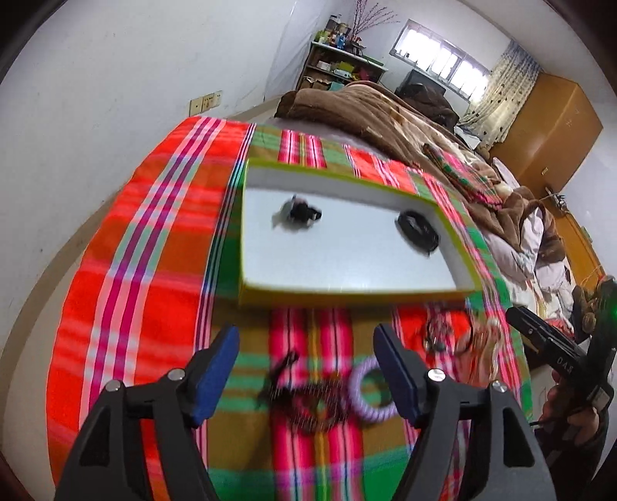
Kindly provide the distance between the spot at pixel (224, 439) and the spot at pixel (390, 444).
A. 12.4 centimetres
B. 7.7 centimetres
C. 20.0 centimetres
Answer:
A. 12.4 centimetres
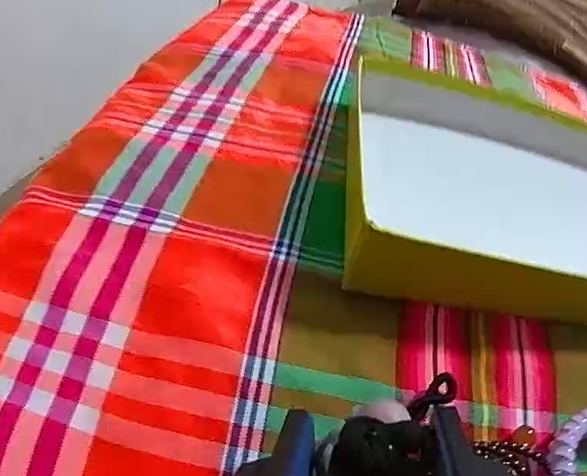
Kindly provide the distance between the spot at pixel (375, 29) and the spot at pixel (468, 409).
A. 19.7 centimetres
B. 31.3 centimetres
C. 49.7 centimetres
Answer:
B. 31.3 centimetres
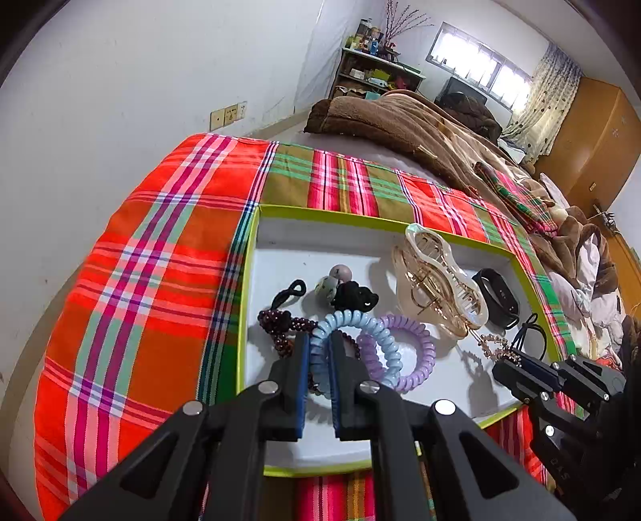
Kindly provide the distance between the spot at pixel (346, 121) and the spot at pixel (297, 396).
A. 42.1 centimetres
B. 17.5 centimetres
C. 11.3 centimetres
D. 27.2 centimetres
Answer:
A. 42.1 centimetres
